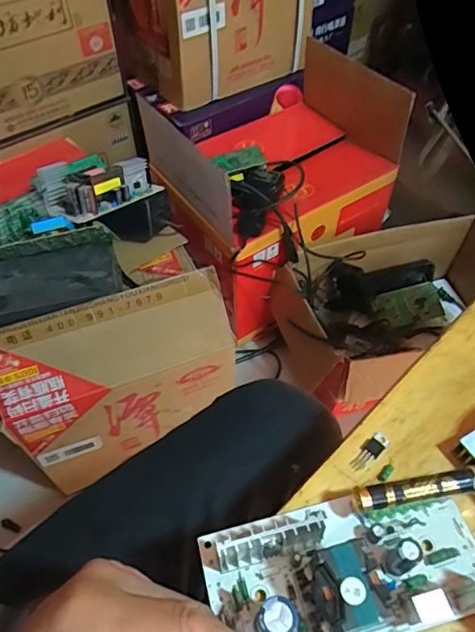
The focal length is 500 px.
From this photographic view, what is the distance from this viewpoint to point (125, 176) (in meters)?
0.709

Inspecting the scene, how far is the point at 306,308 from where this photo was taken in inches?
32.53

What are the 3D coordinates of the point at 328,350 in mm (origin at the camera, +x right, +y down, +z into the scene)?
(145, 56, 796)

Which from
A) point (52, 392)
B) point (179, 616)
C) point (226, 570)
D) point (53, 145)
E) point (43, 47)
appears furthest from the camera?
point (53, 145)

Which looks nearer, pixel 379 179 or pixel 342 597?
pixel 342 597

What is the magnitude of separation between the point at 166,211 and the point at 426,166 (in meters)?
0.730

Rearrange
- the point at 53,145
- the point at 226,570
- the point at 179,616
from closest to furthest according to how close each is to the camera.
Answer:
the point at 179,616 < the point at 226,570 < the point at 53,145

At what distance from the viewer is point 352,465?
307 mm

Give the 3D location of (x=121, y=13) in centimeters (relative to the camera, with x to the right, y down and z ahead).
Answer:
(-22.2, -58.2, 96.4)

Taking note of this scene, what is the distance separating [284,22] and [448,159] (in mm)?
503

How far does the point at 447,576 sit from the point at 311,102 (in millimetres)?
978

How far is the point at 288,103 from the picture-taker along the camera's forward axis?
3.459 ft

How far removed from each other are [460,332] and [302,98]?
0.842 metres

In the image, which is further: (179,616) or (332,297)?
(332,297)

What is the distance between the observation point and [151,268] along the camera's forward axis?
751 millimetres

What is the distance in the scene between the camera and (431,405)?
1.091 feet

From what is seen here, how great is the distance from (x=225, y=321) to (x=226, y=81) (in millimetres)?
550

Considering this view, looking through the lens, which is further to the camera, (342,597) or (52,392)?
(52,392)

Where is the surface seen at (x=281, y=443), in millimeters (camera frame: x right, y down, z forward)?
(33, 97, 381)

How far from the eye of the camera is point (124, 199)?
2.366ft

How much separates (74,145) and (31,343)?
54.1cm

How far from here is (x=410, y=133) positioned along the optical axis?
3.828 feet

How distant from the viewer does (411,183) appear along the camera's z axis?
1223mm
